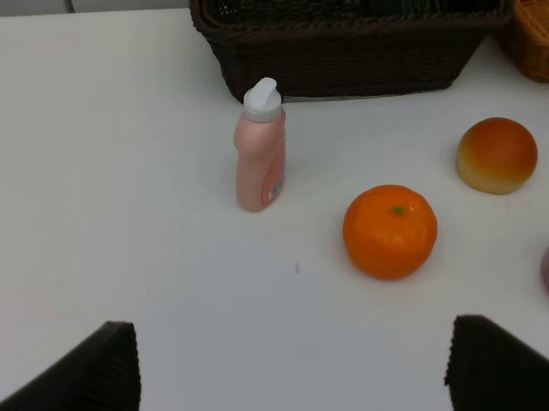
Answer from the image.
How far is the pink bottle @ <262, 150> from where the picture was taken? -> 40 centimetres
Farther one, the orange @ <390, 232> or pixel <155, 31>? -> pixel <155, 31>
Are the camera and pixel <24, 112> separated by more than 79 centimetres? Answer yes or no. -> no
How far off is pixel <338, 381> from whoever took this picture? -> 36 centimetres
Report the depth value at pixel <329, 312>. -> 40 centimetres
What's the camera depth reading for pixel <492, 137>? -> 45 centimetres
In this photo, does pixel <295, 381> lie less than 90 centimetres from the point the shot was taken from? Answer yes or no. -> yes
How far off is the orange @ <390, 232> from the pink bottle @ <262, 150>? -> 11 centimetres
